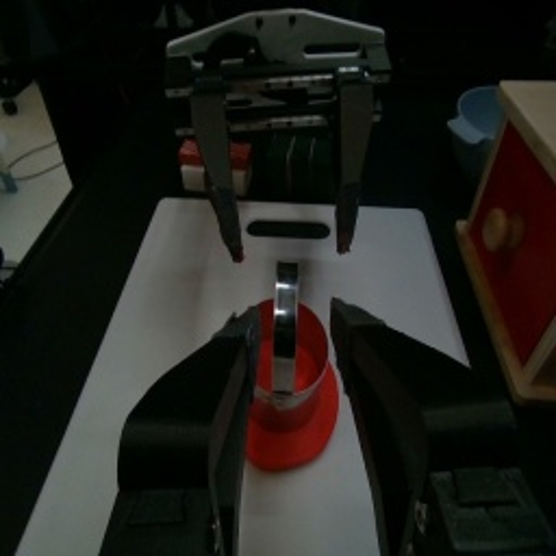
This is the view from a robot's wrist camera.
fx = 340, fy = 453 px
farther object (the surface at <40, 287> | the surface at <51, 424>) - The surface at <40, 287>
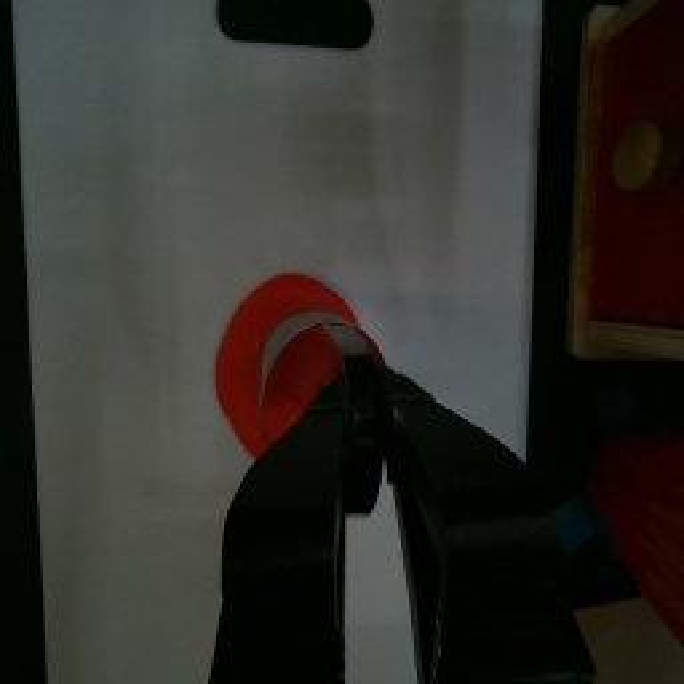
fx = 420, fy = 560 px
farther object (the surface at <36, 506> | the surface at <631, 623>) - The surface at <631, 623>
